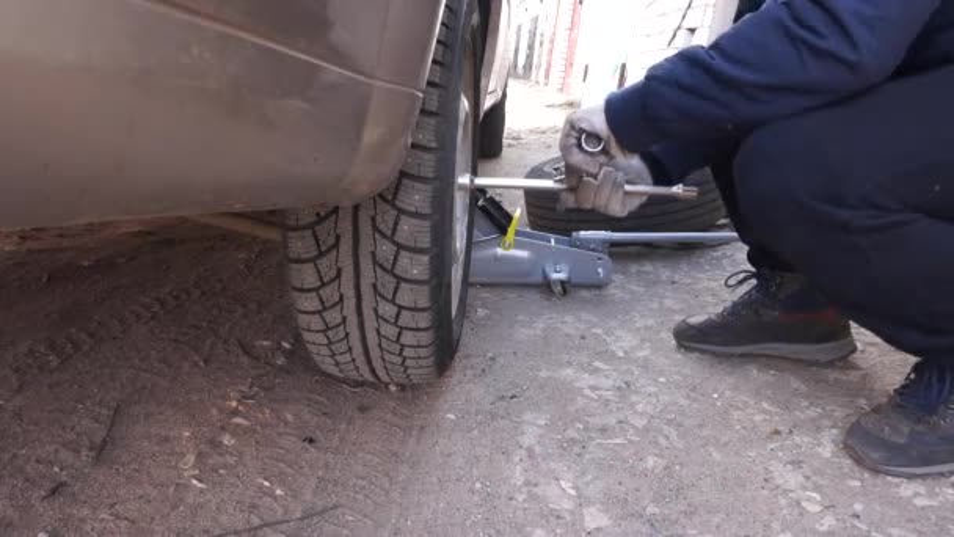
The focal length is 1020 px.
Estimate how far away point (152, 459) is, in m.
1.345
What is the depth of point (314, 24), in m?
1.023
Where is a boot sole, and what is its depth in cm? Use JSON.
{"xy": [783, 350], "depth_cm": 168.9}
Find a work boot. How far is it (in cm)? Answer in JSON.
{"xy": [771, 322], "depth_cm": 169.5}
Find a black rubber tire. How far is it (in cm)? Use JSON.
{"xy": [631, 222], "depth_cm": 210.8}
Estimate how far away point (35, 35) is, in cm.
88.9
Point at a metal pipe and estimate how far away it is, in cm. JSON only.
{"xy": [560, 186], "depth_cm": 162.3}
